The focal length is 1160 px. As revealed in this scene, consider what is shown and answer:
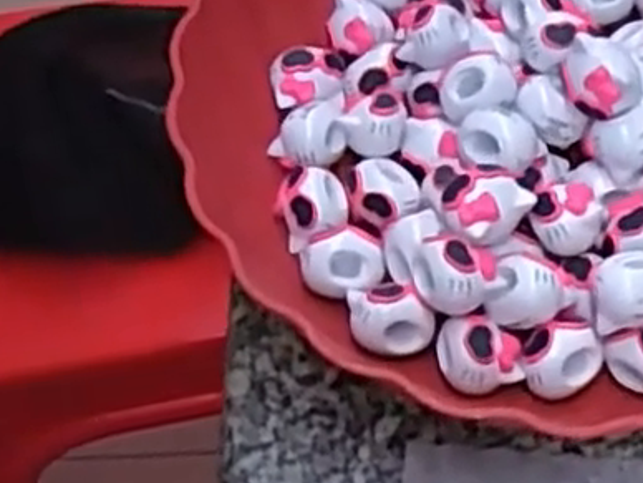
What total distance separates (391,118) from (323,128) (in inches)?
0.95

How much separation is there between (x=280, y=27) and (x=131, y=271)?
12.69 inches

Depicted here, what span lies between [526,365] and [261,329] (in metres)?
0.09

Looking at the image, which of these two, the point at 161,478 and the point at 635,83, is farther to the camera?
the point at 161,478

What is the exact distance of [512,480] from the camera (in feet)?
1.11

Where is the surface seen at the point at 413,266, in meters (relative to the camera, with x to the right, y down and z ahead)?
(0.028, 0.007, 0.352)

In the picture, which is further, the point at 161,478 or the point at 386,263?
the point at 161,478

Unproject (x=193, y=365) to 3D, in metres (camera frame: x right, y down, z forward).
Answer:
(-0.074, 0.072, 0.690)

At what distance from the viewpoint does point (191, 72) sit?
1.237 ft

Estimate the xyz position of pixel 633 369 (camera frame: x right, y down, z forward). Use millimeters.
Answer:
(92, 37, 337)

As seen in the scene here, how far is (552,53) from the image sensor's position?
37.1cm

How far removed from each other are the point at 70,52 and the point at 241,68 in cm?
31.7

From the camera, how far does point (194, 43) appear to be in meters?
0.38

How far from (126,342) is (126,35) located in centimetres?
17.6

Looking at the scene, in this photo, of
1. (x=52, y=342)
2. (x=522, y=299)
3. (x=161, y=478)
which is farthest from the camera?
(x=161, y=478)

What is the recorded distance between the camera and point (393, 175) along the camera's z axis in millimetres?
378

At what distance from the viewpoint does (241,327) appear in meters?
0.38

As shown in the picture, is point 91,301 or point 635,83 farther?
point 91,301

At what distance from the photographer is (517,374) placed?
33.8 centimetres

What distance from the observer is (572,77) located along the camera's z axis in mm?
355

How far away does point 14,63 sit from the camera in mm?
700

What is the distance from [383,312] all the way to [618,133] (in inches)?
3.69

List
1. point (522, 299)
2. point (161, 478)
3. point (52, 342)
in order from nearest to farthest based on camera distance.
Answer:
point (522, 299) < point (52, 342) < point (161, 478)
